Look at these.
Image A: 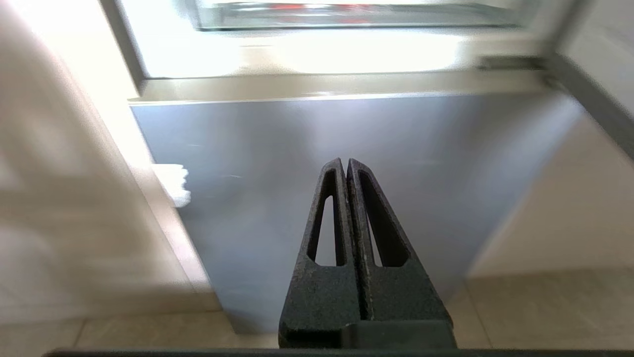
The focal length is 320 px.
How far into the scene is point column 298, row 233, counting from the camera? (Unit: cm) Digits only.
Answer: 63.0
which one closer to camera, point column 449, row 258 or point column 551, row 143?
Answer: point column 551, row 143
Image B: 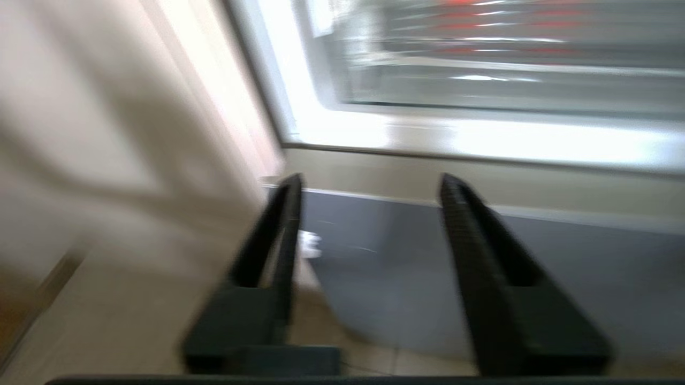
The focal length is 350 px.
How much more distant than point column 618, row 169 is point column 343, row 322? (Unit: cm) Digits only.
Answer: 53.9
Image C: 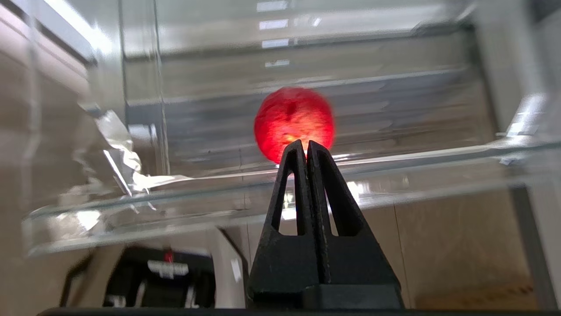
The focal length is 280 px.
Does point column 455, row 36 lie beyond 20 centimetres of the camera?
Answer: yes
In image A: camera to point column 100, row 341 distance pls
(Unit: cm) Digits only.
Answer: 93.2
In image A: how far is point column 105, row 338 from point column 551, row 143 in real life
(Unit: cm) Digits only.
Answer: 122.2
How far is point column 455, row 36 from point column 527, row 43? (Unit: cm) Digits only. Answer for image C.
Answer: 8.5
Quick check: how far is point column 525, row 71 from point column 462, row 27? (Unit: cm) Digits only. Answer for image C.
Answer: 10.0
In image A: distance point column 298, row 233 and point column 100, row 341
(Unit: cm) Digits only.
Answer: 76.5
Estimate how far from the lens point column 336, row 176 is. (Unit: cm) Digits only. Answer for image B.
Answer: 42.4
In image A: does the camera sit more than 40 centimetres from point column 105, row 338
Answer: yes
